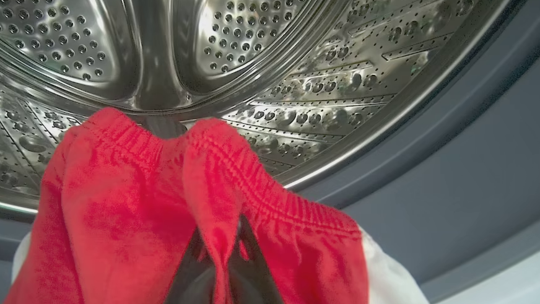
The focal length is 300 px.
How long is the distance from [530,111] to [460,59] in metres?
0.05

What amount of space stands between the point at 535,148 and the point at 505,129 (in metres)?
0.01

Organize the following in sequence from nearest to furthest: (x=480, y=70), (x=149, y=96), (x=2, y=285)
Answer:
1. (x=2, y=285)
2. (x=480, y=70)
3. (x=149, y=96)

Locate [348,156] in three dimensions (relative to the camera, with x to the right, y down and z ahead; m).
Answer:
(0.044, 0.003, 0.183)

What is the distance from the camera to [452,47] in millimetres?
171

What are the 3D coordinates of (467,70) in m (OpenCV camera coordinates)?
(0.092, -0.038, 0.160)

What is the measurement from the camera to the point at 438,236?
0.426 feet

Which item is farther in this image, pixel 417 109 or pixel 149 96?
pixel 149 96

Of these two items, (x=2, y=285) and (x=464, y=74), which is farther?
(x=464, y=74)

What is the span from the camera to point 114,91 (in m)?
0.40

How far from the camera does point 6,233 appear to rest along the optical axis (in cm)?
12.7

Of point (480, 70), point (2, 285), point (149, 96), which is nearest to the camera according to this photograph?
point (2, 285)

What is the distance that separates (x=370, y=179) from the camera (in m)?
0.16

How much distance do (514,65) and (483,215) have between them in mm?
64

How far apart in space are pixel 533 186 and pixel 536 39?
0.06 m

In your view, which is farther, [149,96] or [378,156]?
[149,96]

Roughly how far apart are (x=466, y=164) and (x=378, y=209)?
4.0cm

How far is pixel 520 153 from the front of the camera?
4.79 inches

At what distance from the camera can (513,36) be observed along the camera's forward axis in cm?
14.3

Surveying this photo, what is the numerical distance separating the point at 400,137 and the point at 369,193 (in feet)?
0.11

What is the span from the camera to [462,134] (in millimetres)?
143

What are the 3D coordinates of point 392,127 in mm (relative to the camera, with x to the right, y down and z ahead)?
(66, -13, 180)

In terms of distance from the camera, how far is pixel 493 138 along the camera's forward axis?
0.13 metres
